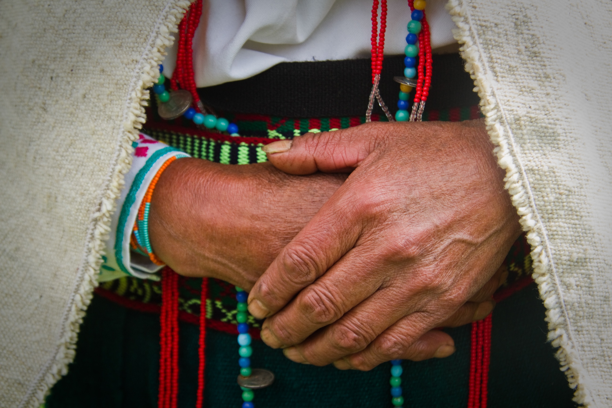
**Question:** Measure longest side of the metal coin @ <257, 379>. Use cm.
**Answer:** Approximately 2.2 centimeters

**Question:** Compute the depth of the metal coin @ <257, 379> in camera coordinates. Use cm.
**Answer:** Approximately 30.0 centimeters

